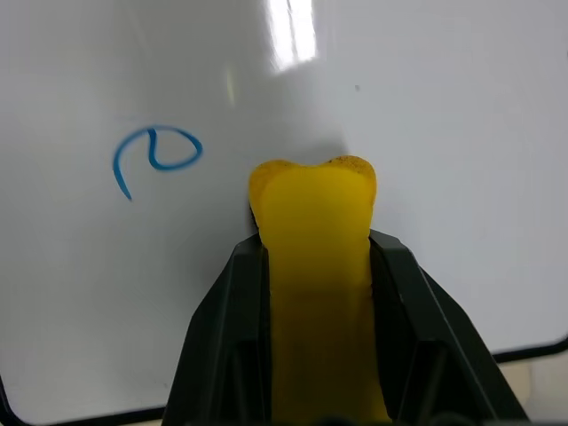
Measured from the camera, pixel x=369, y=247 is 3 in away.
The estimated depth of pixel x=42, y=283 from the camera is 4 in.
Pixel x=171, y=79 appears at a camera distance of 4 in.
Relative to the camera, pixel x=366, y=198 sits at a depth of 3 in.
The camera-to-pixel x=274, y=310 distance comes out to 3 in.
